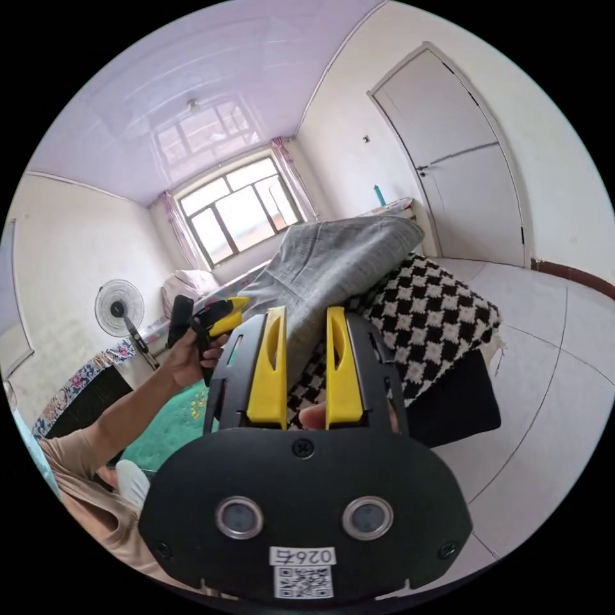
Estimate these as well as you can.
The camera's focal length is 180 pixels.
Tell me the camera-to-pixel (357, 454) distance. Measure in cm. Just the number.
4.3
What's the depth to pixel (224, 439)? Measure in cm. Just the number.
4.5
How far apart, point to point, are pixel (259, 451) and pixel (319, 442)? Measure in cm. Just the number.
1.8
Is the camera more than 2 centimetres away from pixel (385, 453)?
yes
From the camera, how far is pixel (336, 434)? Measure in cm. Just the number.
4.9
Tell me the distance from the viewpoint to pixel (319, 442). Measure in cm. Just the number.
4.6
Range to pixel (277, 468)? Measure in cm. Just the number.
4.0
